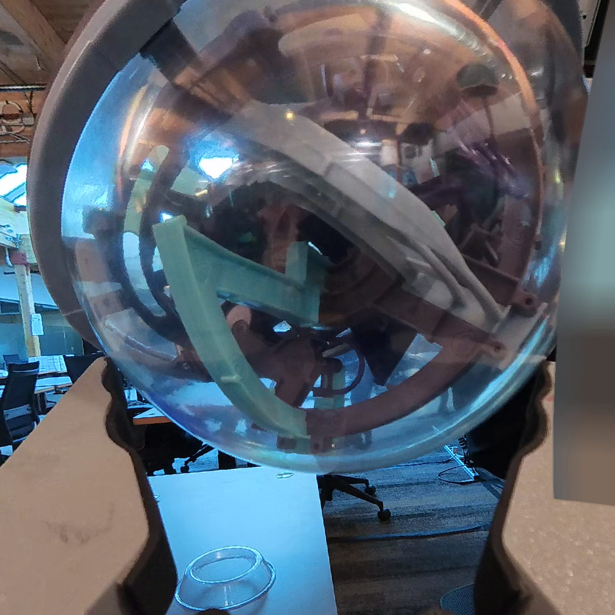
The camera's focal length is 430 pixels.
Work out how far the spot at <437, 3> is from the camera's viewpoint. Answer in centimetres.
The distance from the camera to the spot at <437, 3> is 9.9 cm.
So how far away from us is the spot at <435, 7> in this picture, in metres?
The spot at <435, 7> is at a depth of 0.099 m.
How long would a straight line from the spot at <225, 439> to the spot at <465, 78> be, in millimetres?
The spot at <465, 78> lies at a distance from the spot at <225, 439> of about 103 mm.
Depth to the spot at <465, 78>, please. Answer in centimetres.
The camera is separated from the spot at <465, 78> by 10.0 cm.
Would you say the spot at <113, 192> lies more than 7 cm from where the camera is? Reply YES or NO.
YES.
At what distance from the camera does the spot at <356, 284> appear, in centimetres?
The camera sees the spot at <356, 284> at a depth of 10.2 cm.
